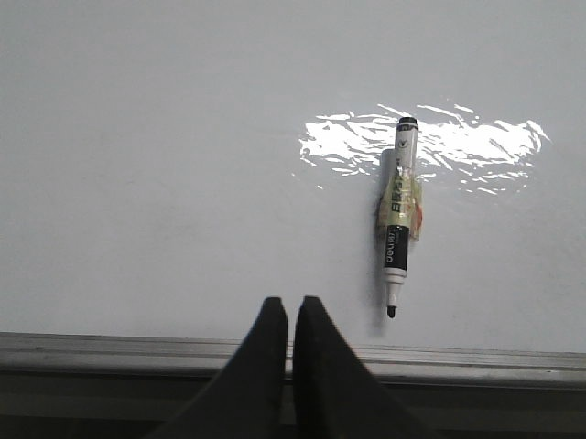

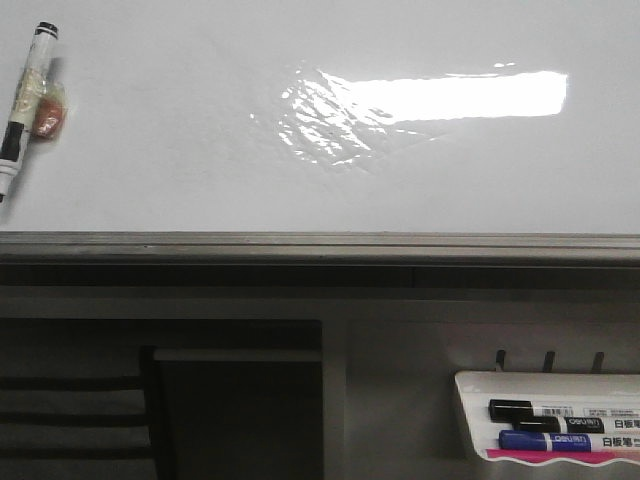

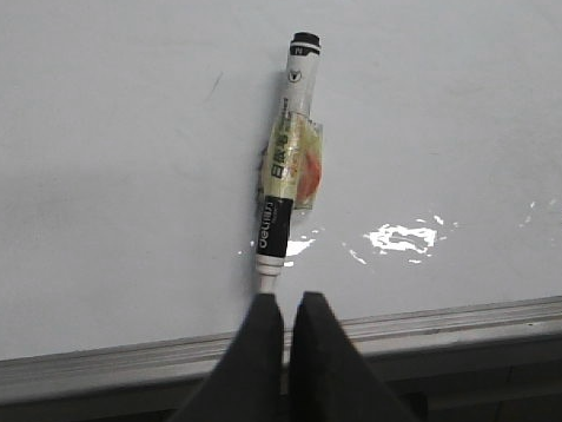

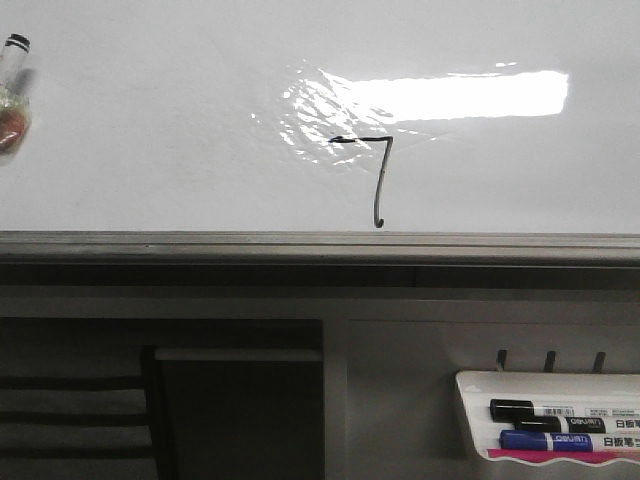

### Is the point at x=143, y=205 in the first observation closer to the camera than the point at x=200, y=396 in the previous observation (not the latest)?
Nope

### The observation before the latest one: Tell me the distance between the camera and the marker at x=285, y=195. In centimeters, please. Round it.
27 centimeters

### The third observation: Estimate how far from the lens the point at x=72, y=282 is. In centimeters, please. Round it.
28 centimeters

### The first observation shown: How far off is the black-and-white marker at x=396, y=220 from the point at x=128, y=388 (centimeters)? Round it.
19 centimeters

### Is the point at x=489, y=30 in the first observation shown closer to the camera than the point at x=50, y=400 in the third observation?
Nope

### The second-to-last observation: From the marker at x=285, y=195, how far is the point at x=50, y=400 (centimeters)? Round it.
14 centimeters

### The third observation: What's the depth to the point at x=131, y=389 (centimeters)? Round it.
28 centimeters

